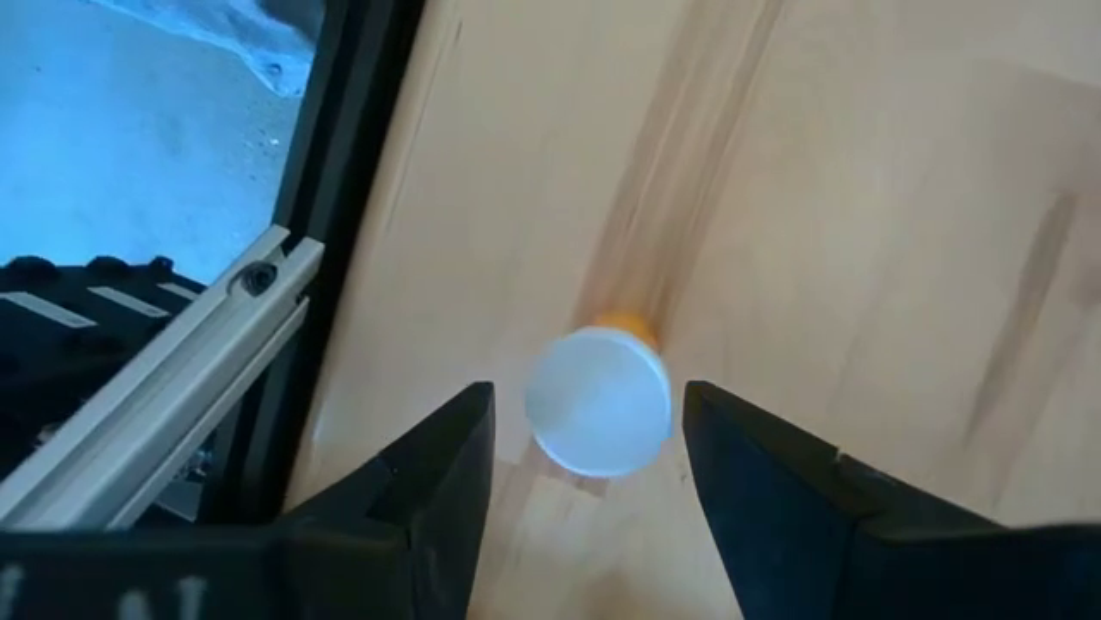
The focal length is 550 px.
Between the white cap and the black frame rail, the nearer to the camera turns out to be the white cap.
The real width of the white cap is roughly three centimetres.
